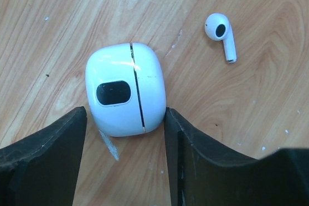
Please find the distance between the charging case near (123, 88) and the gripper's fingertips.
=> I'd put it at 2.6 cm.
